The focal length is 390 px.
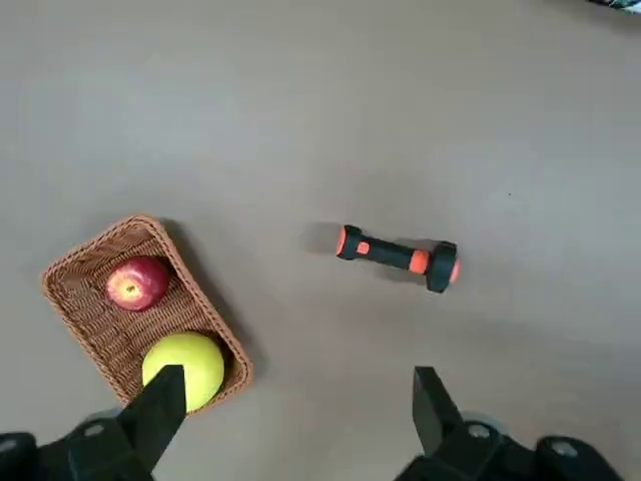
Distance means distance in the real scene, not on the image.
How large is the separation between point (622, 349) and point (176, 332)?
729 millimetres

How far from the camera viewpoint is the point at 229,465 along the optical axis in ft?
2.13

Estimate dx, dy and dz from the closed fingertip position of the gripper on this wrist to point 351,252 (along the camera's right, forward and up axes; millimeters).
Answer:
(48, 377, 43)

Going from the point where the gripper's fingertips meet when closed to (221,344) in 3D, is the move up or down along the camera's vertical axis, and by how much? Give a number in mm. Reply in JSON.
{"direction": "down", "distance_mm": 103}

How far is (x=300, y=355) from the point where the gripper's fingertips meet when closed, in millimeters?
487

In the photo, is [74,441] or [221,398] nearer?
[74,441]

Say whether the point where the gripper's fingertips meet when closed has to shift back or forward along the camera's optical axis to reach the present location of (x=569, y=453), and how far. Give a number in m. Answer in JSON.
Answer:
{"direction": "back", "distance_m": 0.069}

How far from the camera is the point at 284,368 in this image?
628mm

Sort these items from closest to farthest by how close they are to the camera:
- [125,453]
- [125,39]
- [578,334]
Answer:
[125,453], [125,39], [578,334]

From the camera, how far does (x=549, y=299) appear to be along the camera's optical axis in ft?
2.05

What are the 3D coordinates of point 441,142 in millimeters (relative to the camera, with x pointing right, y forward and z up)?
(179, 585, 156)

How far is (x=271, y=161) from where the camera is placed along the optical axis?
1.908 feet

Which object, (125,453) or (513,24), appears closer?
(125,453)

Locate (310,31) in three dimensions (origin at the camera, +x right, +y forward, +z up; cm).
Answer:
(-1.6, 55.8, 31.0)

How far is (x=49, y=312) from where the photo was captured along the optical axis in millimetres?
602

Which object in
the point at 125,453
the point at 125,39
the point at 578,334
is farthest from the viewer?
the point at 578,334

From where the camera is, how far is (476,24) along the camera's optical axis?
1.846ft

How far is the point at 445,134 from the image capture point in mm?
583

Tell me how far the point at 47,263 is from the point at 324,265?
0.42 m

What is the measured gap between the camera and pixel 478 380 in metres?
0.64

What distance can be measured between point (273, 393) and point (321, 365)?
91 millimetres

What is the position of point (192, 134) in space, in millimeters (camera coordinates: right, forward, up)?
(-191, 572, 165)

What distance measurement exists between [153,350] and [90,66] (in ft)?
1.36

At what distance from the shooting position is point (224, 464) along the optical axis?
2.128ft

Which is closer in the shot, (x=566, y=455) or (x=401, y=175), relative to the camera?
(x=566, y=455)

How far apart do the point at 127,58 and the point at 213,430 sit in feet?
1.94

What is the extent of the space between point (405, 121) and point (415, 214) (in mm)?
140
